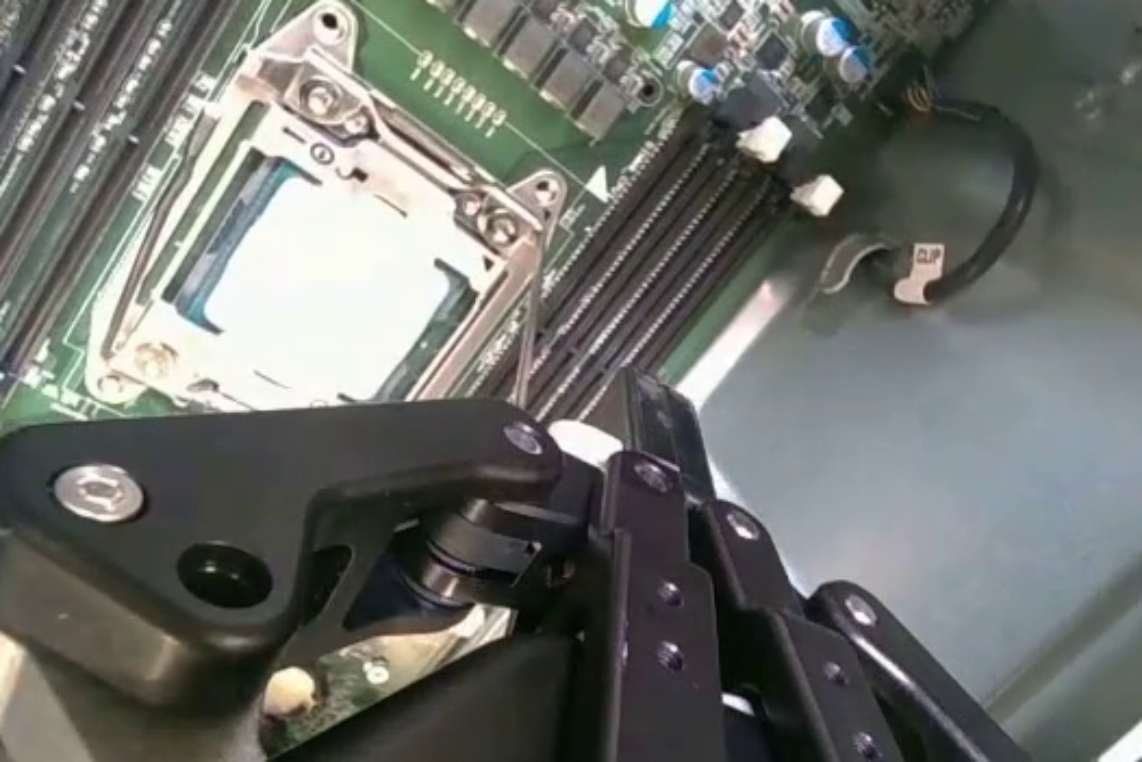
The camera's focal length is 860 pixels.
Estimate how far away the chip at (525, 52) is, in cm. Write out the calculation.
Real size ≈ 1.1 cm
Edges: (513, 71), (544, 24)
Size in the image = √((544 − 513)² + (71 − 24)²) = 56 px
Distance = focal length × real size ÷ size in the image = 860 × 1.1 ÷ 56 = 16.9 cm
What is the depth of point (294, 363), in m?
0.20
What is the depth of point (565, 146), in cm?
19.5
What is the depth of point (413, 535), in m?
0.10
